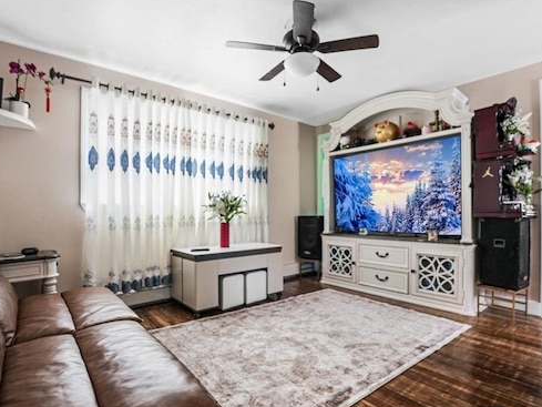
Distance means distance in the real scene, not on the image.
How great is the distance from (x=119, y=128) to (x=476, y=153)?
3.81 meters

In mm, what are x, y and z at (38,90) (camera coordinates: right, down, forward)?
(-2181, -1059, 2983)

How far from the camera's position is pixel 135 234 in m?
3.37

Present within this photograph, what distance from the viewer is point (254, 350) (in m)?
2.33

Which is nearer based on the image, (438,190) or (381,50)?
(381,50)

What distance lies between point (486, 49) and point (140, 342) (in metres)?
3.73

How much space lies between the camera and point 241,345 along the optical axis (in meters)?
2.44

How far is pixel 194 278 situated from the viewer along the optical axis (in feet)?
10.3

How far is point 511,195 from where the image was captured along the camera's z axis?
3.03 m

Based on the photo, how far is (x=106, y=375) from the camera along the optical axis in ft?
3.95

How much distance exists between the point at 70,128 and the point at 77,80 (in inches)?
19.1

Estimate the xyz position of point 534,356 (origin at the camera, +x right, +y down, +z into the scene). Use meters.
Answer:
(1.98, 1.15, 2.15)

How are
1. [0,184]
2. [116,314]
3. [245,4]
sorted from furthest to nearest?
[0,184] > [245,4] > [116,314]

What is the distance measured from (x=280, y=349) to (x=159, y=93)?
3.03 meters

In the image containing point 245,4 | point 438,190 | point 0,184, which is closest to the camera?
point 245,4

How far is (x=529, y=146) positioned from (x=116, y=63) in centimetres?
428

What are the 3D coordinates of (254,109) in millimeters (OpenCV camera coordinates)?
(-237, -1402, 4590)

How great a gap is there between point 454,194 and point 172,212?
327 centimetres

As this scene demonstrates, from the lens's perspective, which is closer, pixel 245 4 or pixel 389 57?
pixel 245 4

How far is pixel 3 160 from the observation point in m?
2.80

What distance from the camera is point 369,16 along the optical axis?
2407mm

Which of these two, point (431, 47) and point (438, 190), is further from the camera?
point (438, 190)

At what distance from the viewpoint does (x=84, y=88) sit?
3193 mm
